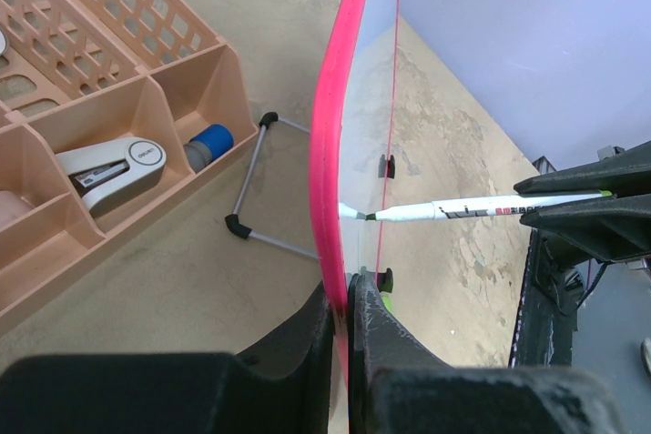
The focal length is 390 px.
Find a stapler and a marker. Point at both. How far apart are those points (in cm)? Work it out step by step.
Stapler: at (114, 167), depth ≈ 25.5 cm
Marker: at (494, 206), depth ≈ 19.9 cm
Gap across the image ≈ 23.3 cm
Depth gap = 25.5 − 19.9 = 5.6 cm
Distance = √(gap across the image² + depth gap²) = √(23.3² + 5.6²) = 24.0 cm
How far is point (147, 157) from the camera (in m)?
0.268
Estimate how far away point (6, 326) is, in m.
0.219
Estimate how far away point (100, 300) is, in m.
0.261
